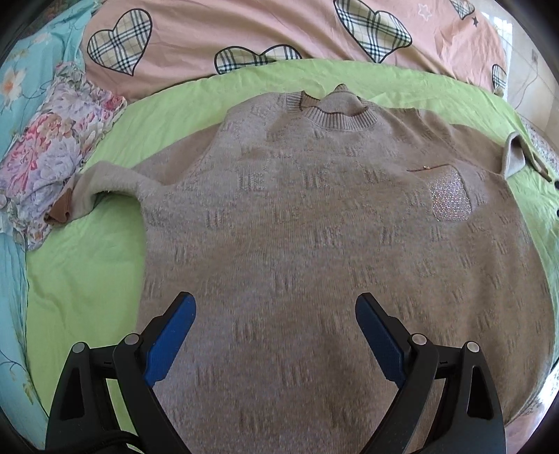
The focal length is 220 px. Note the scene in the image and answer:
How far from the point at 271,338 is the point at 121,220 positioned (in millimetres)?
238

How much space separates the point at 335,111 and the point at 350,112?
0.02 m

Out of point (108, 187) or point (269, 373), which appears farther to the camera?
point (108, 187)

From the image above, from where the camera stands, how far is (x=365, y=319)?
0.315ft

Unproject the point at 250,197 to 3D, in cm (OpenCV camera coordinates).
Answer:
(-2.4, -3.7, 20.7)

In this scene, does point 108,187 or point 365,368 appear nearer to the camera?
point 365,368

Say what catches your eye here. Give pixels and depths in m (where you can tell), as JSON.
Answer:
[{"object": "beige knit sweater", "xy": [314, 244], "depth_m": 0.174}, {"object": "green sheet", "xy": [80, 279]}, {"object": "floral pillow", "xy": [45, 153]}, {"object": "turquoise flowered sheet", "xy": [11, 279]}]

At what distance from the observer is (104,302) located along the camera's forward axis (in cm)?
17.2

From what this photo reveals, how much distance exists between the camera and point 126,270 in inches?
7.59

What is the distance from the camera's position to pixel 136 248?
0.680 feet

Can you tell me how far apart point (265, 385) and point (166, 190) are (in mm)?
195

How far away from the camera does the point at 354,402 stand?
0.363ft

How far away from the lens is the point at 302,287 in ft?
0.54

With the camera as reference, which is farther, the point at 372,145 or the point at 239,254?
the point at 372,145

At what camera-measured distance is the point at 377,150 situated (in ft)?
0.82

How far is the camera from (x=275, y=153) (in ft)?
0.73

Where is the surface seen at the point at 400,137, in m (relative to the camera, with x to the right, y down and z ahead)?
(0.196, -0.153, 0.271)

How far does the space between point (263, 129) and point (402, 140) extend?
213 mm
